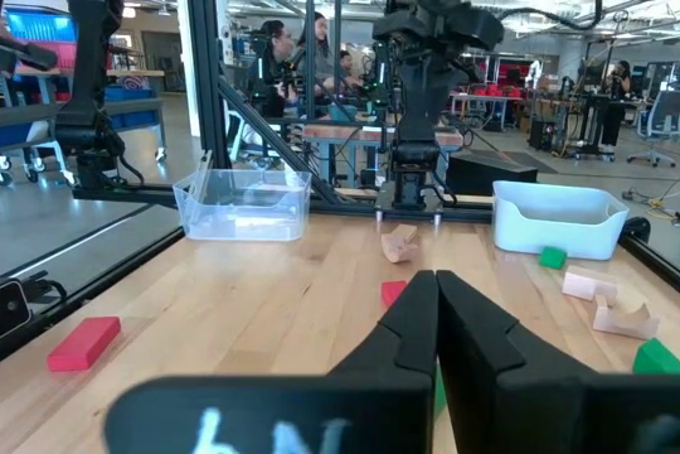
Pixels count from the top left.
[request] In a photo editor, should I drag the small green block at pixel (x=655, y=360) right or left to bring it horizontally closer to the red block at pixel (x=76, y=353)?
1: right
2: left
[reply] 2
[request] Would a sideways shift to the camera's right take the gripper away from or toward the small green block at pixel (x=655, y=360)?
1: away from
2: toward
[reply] 2
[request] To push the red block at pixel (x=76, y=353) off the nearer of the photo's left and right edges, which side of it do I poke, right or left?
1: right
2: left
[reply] 1
